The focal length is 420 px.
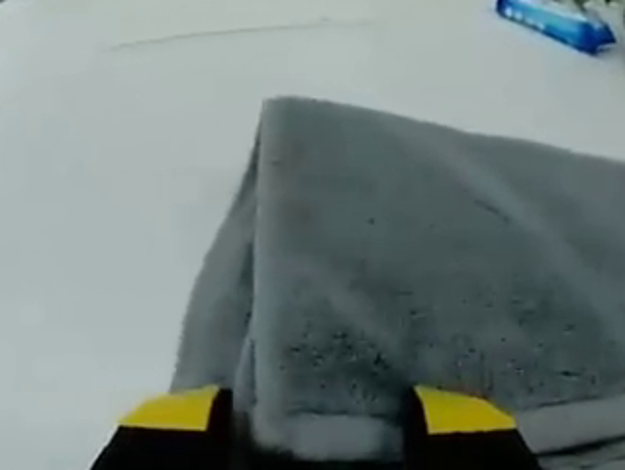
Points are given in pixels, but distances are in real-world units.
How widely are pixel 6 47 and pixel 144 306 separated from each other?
53.9 cm

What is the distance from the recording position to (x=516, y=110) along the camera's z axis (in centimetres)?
28.3

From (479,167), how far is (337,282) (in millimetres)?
96

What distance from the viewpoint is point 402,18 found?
439 millimetres

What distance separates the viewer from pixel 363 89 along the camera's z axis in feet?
0.96

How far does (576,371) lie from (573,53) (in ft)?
1.53

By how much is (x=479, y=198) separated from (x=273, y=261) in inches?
3.62

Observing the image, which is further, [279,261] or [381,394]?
[279,261]

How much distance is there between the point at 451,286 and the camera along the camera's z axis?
13.9cm

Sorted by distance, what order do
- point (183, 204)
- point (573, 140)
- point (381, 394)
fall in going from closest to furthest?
point (381, 394)
point (183, 204)
point (573, 140)

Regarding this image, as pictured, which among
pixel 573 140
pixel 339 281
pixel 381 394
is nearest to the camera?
pixel 381 394

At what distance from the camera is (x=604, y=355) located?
12.0 cm

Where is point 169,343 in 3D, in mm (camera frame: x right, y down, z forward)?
(-54, 41, 146)

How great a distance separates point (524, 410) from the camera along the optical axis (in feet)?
0.36

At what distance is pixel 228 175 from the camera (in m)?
0.22

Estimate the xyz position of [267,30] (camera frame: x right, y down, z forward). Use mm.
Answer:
(-46, -209, 388)

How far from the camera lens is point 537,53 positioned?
1.278ft

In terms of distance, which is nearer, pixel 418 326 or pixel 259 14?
pixel 418 326

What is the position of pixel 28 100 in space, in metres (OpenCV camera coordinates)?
(-0.253, -0.117, 0.292)

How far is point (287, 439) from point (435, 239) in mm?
90

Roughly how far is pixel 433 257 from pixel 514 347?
0.04m

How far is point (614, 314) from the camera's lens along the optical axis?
132mm

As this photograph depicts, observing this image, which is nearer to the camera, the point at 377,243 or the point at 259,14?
the point at 377,243
